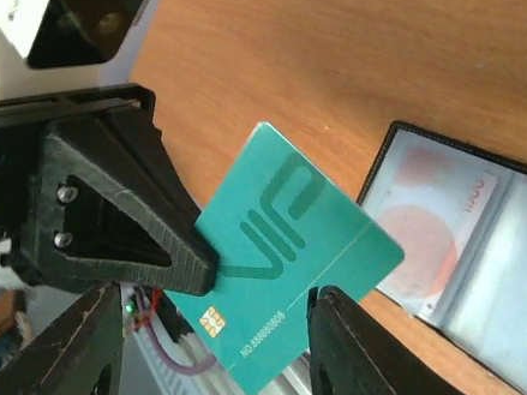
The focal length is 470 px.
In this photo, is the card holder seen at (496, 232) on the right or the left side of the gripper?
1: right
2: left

1

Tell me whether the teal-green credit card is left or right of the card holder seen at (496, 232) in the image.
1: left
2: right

1

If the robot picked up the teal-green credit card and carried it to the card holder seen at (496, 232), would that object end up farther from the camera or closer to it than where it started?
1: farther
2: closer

1

